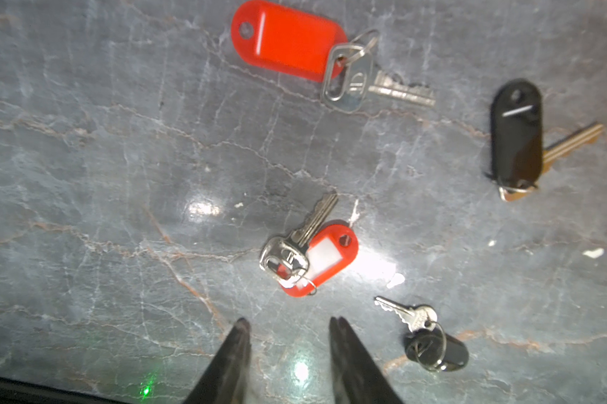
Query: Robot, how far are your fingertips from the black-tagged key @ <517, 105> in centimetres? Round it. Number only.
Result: 14
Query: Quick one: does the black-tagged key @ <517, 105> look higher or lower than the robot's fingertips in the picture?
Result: higher
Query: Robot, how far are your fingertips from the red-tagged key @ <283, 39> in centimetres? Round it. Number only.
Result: 11
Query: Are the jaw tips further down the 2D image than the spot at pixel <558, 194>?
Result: yes
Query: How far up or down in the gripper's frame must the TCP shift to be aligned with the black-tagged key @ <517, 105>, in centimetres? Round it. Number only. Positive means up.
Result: 7
